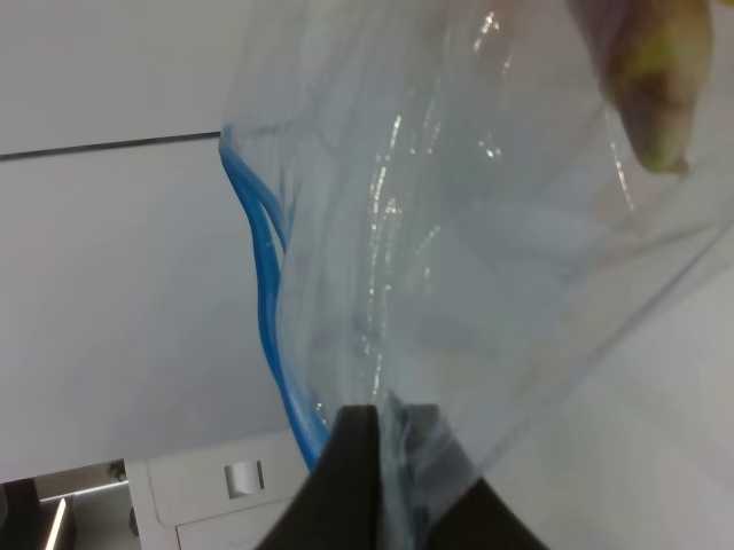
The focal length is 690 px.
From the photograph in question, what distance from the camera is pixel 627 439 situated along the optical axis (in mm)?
275
